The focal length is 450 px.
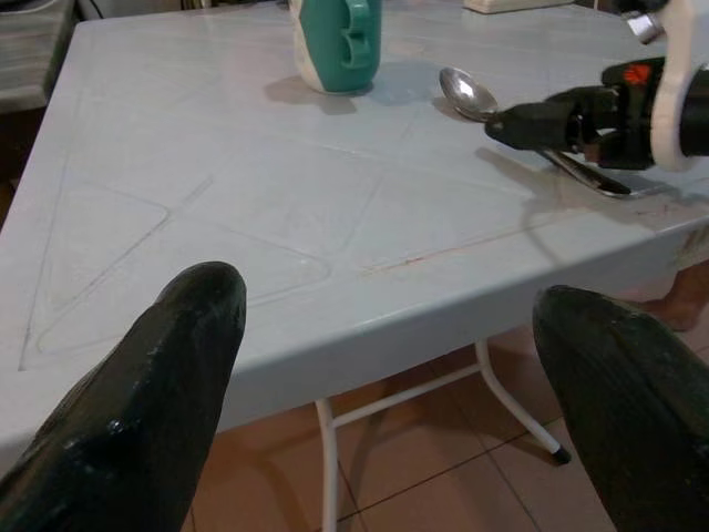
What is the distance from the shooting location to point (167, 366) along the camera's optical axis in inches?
2.53

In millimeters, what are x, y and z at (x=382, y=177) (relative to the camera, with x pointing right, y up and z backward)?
(15, 54, -288)

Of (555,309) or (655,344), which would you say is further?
(555,309)

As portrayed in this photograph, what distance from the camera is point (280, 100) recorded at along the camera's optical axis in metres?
0.398

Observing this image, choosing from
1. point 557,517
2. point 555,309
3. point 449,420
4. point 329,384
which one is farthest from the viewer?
point 449,420

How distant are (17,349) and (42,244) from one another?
8.0cm

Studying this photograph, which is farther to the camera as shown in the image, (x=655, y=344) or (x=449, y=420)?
(x=449, y=420)

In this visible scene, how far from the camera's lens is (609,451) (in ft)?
0.234

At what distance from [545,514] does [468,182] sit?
2.522 feet

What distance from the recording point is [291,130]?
347 mm

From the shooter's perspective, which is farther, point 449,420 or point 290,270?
point 449,420

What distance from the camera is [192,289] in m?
0.083

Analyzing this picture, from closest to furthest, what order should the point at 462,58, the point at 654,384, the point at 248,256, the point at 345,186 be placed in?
the point at 654,384, the point at 248,256, the point at 345,186, the point at 462,58

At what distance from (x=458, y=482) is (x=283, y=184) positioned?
756 mm

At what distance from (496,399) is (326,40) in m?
0.813

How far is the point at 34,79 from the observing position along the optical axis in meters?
0.470

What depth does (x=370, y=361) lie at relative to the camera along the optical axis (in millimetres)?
205

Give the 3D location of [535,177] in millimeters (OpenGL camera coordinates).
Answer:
(112, 54, -286)

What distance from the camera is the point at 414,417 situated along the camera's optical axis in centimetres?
92.2

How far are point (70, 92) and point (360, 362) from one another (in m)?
0.430

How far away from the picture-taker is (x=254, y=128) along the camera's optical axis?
1.160 ft

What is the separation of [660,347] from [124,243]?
0.800 ft

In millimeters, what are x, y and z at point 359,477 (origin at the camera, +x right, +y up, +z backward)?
(0, -404, -843)
